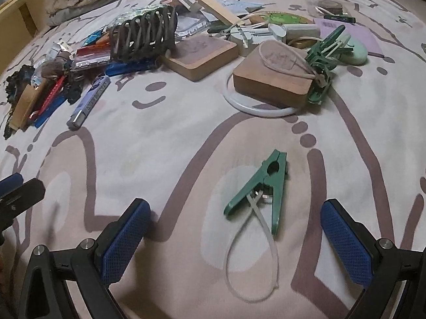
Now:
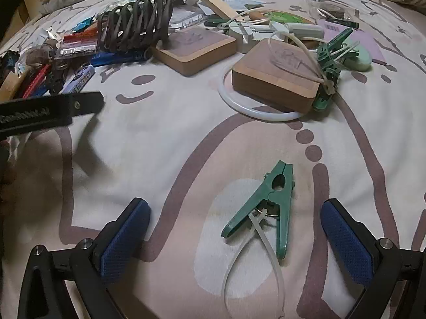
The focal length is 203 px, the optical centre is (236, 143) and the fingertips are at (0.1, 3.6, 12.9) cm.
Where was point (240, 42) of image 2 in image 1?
[241, 47]
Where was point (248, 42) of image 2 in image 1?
[248, 46]
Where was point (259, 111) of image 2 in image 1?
[258, 109]
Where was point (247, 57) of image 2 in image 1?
[245, 61]
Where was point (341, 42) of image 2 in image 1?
[334, 39]
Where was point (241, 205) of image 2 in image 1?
[240, 188]
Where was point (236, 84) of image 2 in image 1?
[237, 86]
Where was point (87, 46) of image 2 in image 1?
[101, 58]
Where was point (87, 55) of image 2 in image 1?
[101, 66]
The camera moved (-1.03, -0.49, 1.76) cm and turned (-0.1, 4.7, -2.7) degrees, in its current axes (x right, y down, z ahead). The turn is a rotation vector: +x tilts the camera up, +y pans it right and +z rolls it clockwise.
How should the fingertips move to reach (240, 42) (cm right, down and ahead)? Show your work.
Same point in image 1: (241, 47)
Lens distortion: too large to triangulate
Depth by eye ≈ 17.9 cm
Right of the camera ≈ 0.4 cm
Down from the camera ≈ -9.7 cm
From the fingertips = (right, down, depth) - fingertips = (0.4, -9.7, 17.9) - (0.1, 3.6, 12.9) = (0.3, -13.3, 5.0) cm
Between the fingers? no
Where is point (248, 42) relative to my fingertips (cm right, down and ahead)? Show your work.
Same point in image 1: (248, 46)
Lens distortion: noticeable, but triangulation still works here
Without the rotation = (248, 46) rotated by (0.1, -4.7, 2.7) degrees = (236, 46)
Disparity in x = 236 - 248 = -12 px
Pixels from centre = 236 - 236 = 0 px
Depth = (focal length · move right - pixels from centre · move ahead) / disparity = (203 · (-1.03) - 0 · 1.76) / (-12) = (-209.09 - 0) / (-12) = -209.09 / (-12) = 17.4 cm
Right of the camera ≈ 1.1 cm
Down from the camera ≈ -9.5 cm
From the fingertips = (right, down, depth) - fingertips = (1.1, -9.5, 17.4) - (0.1, 3.6, 12.9) = (1.0, -13.1, 4.5) cm
Between the fingers? no
